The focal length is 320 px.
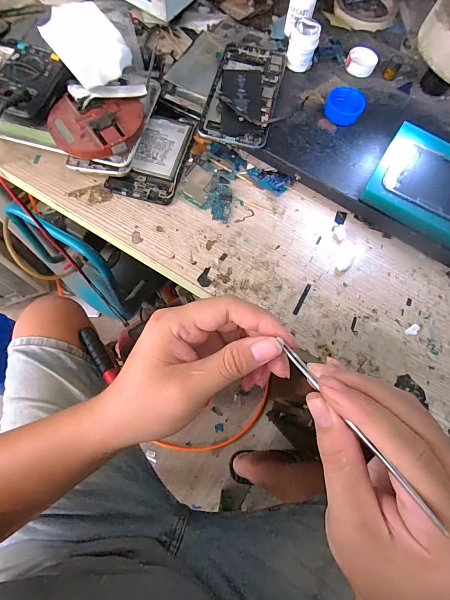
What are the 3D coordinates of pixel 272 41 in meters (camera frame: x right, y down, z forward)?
(0.060, -0.323, 0.406)

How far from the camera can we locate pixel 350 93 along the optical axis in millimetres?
356

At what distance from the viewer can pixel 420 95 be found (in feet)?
1.283

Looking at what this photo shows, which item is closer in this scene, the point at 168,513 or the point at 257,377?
the point at 257,377

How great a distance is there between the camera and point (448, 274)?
0.339 meters

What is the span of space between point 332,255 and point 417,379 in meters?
0.141

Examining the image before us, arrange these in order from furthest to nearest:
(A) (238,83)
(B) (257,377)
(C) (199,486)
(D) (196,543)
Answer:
(C) (199,486) > (D) (196,543) > (A) (238,83) > (B) (257,377)

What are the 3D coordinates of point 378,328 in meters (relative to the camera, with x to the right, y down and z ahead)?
(0.149, 0.028, 0.314)

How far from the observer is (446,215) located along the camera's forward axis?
0.313m

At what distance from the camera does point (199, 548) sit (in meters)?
0.438

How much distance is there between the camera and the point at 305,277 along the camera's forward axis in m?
0.328

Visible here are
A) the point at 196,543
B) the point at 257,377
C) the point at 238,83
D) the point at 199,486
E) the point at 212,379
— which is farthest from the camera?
the point at 199,486

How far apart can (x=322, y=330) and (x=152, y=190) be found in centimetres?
22.8

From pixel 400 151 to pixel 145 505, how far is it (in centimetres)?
54.4

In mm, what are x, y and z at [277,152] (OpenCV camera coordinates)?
(56, -157, 347)

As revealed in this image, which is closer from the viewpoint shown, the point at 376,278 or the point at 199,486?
the point at 376,278

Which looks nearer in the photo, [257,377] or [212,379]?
[212,379]

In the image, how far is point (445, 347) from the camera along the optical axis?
1.021ft

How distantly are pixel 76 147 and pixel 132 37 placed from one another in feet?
0.470

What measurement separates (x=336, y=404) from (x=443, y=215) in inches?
9.85

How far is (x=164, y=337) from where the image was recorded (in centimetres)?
21.6

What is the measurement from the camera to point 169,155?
35.9 centimetres

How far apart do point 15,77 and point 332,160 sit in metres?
0.342
